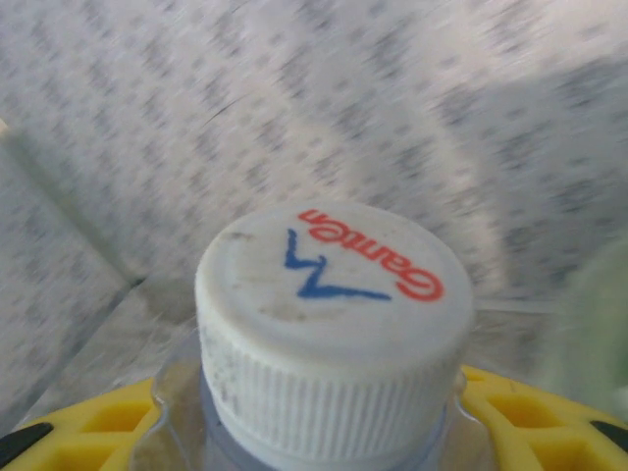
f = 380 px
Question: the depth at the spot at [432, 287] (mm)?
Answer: 63

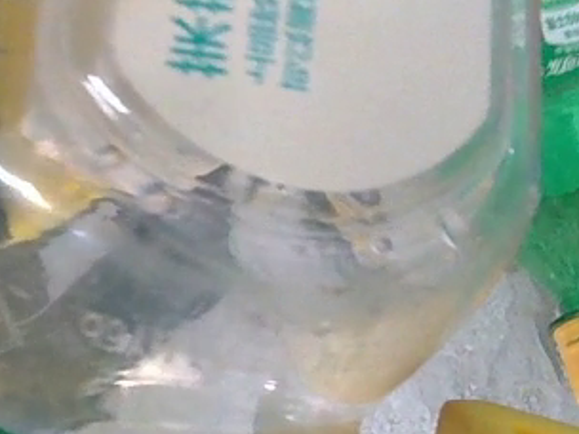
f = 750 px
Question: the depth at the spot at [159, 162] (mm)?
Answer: 57

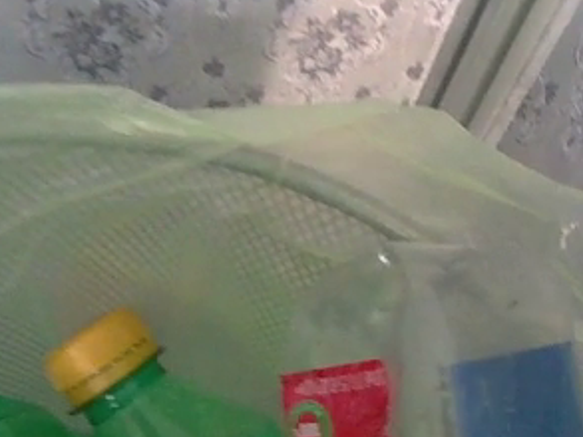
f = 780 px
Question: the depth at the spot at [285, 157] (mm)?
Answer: 193

